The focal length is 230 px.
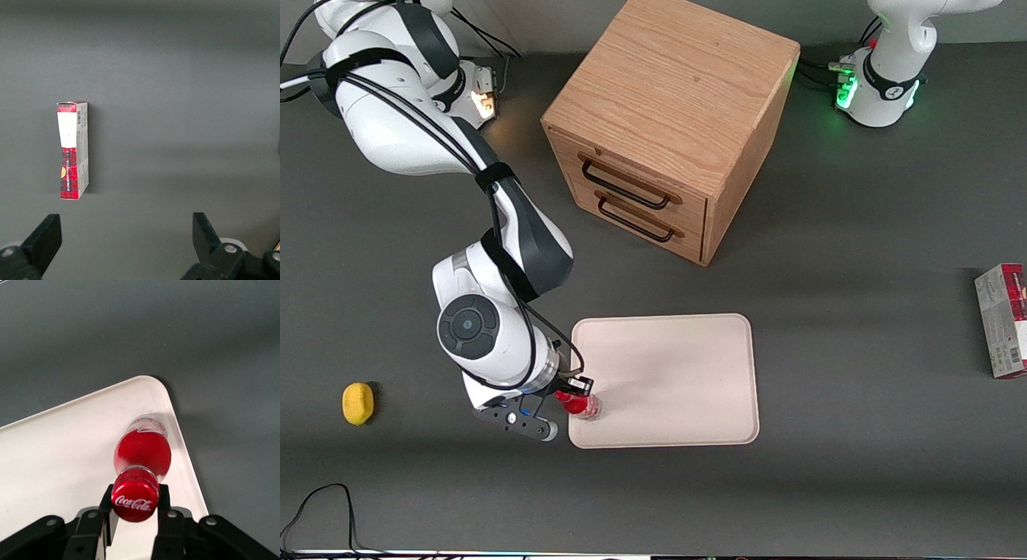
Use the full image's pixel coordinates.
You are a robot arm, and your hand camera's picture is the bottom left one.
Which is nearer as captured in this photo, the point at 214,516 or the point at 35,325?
the point at 214,516

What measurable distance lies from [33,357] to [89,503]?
0.226 m

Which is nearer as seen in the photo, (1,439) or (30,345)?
(30,345)

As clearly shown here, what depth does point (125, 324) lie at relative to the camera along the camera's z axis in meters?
0.300

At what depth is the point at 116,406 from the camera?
12.41 inches

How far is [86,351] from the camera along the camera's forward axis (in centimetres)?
31.1

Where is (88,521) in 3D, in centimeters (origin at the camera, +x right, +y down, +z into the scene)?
(-2.4, 4.8, 10.7)

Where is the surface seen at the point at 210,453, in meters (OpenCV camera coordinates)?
(0.097, 0.046, 0.307)

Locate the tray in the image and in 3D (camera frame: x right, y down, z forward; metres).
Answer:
[47, 455], at (-0.137, 0.052, 0.338)

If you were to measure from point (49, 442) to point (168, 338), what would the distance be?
0.735ft

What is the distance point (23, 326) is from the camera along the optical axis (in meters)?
0.318

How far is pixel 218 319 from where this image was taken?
0.930 feet

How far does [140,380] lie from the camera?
30.6cm

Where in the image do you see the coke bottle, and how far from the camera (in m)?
[141, 451], 0.174 m

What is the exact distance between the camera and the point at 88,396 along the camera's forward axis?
0.318 metres

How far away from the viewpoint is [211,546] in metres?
0.092

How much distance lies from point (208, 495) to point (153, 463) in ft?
0.610

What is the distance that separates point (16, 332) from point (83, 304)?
0.340ft
